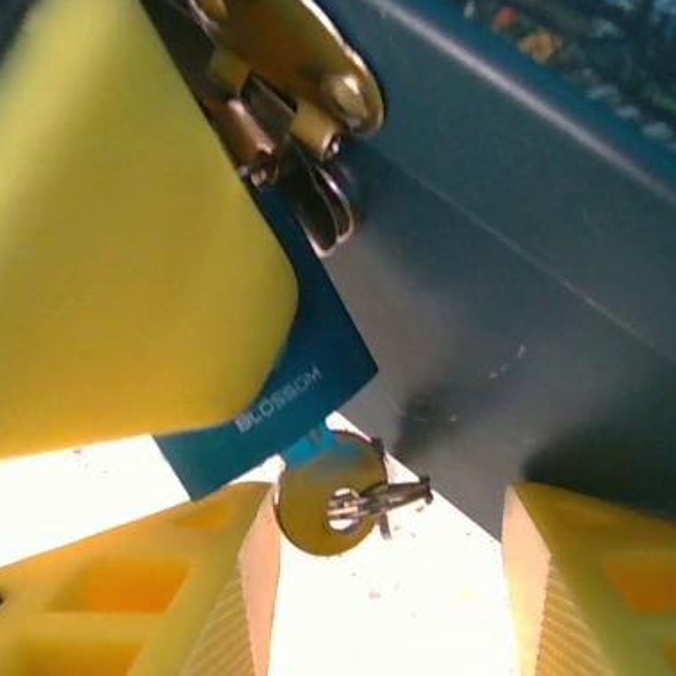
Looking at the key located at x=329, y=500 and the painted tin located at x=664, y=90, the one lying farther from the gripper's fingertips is the painted tin.
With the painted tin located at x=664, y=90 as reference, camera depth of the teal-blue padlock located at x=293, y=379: farther.
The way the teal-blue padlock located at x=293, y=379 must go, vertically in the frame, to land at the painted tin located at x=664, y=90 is up.
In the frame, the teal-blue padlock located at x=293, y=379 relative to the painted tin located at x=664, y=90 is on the left.
